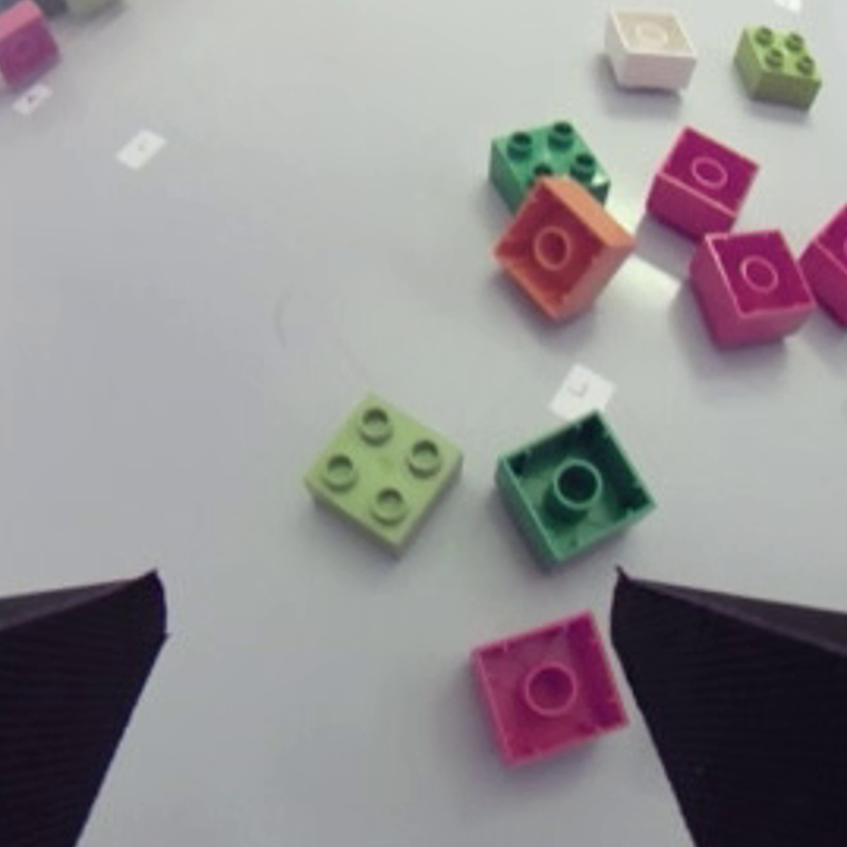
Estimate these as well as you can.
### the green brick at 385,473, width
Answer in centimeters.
Looks like 3.3cm.

